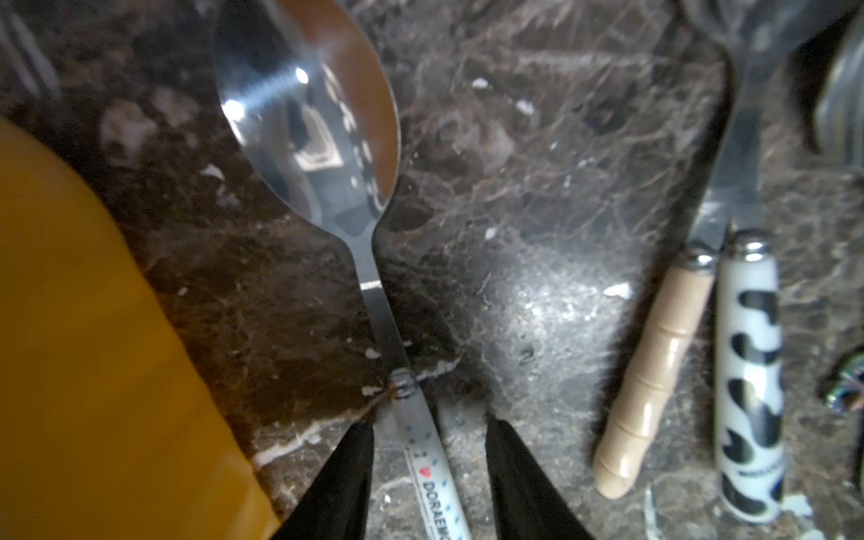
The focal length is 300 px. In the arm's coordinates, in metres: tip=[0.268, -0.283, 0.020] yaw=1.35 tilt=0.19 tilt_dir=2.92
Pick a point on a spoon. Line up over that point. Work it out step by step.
Spoon: pixel (301, 79)
Spot straight below the gripper: (425, 433)
Error right in the image ≈ -0.029 m
Error up in the image ≈ 0.094 m
Image right, in the arm's axes = (cos(yaw), sin(yaw)) = (cos(1.35), sin(1.35)) = (0.219, 0.976)
Image up, in the arm's axes = (-sin(yaw), cos(yaw)) = (-0.976, 0.219)
Move = error right · image right + error up · image up = -0.029 · (0.219, 0.976) + 0.094 · (-0.976, 0.219) = (-0.098, -0.008) m
Goal = tip + move = (0.268, -0.283) + (-0.098, -0.008) = (0.170, -0.291) m
Distance to move = √((-0.098)² + (-0.008)²) = 0.098 m
Lined up before moving (within 0.02 m)? 0.098 ≥ 0.02, so no
